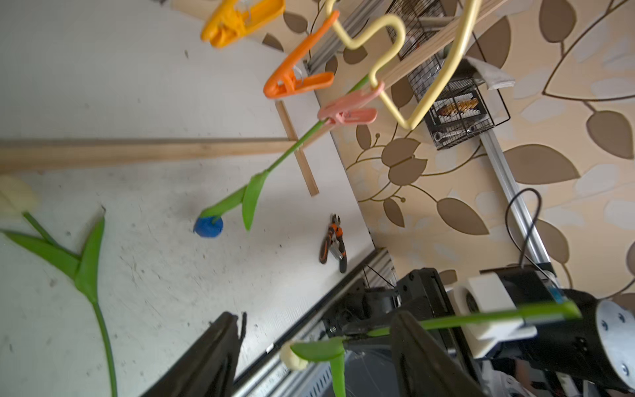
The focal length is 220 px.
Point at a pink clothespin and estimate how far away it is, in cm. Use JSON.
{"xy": [340, 108], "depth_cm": 19.6}
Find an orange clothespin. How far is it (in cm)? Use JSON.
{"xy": [230, 23], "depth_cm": 15.7}
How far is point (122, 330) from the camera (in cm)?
28.9
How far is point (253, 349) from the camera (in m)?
0.396
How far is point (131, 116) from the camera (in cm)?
37.2
